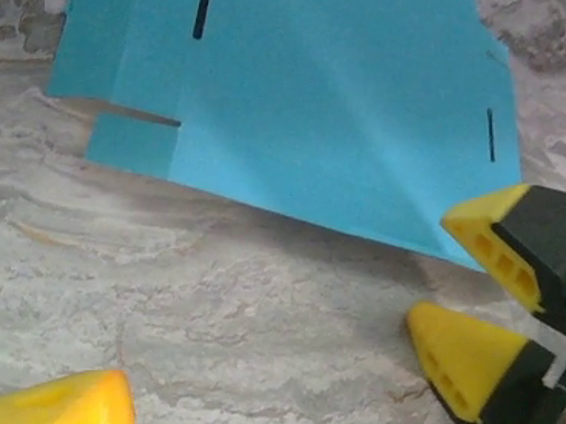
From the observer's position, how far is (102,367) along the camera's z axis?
0.24m

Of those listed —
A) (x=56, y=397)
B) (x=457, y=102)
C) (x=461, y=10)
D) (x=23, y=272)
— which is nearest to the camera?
(x=56, y=397)

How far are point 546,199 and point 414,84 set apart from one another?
12.8cm

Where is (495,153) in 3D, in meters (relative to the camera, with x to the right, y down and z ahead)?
(0.134, -0.037, 0.368)

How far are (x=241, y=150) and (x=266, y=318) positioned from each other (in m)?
0.08

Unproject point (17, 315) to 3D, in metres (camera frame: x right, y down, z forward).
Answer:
(-0.097, 0.037, 0.234)

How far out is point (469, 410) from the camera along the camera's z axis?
0.28 m

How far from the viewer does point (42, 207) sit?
250 mm

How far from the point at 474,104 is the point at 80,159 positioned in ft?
0.78

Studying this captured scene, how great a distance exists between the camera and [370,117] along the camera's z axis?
1.058 feet

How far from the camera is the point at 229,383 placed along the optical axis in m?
0.27

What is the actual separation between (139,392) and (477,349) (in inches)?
6.48

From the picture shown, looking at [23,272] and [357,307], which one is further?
[357,307]

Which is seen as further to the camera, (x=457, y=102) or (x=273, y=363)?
(x=457, y=102)

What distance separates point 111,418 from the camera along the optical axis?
0.09 m

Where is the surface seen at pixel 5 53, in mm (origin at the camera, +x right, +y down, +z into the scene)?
(-116, -67, 261)

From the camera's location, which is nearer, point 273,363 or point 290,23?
point 273,363

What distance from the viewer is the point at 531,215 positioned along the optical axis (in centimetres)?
24.1

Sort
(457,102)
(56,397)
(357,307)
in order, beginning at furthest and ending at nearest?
(457,102)
(357,307)
(56,397)

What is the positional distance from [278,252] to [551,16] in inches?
15.22

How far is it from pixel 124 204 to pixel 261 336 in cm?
8.5

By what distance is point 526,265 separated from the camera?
0.23 metres

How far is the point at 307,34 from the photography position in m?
0.32
